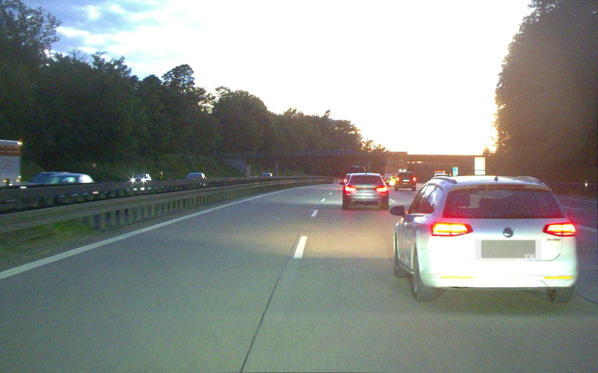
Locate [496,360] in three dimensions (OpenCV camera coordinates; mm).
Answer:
(1585, 1403, 8470)

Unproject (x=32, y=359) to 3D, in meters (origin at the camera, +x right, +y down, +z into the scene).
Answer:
(-2.11, 1.40, 8.50)

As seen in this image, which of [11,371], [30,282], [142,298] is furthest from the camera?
[30,282]

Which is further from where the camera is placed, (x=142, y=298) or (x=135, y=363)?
(x=142, y=298)

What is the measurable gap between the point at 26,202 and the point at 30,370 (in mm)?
14498

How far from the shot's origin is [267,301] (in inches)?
479

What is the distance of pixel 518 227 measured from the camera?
9.98 meters

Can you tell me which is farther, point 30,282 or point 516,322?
point 30,282

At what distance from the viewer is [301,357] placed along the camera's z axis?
8614 mm

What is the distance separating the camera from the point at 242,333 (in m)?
9.86

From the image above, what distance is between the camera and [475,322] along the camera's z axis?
1060 centimetres

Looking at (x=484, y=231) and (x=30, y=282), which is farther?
(x=30, y=282)

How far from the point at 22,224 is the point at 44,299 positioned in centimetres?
643

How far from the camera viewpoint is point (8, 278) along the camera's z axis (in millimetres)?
14631

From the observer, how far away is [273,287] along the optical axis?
535 inches

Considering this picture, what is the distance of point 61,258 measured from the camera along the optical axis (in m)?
18.1

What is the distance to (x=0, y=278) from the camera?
1462 centimetres

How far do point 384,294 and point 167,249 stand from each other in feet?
25.8

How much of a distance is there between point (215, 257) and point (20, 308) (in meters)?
6.98

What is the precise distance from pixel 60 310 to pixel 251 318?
216 centimetres

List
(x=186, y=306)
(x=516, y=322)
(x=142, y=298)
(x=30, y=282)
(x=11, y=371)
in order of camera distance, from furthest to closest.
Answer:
1. (x=30, y=282)
2. (x=142, y=298)
3. (x=186, y=306)
4. (x=516, y=322)
5. (x=11, y=371)

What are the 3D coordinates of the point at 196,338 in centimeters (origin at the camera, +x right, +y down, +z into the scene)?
(-90, 138, 951)

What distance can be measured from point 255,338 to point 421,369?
1978 mm
